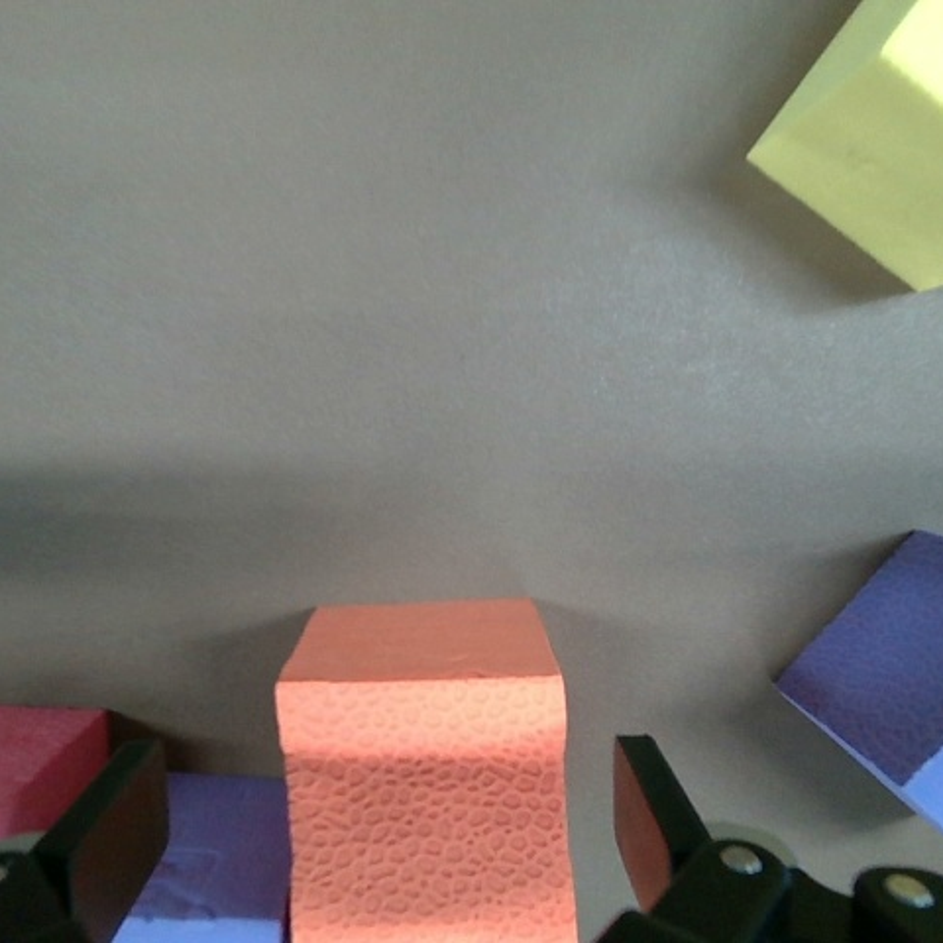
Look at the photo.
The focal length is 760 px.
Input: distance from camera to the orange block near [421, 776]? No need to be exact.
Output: ~6 inches
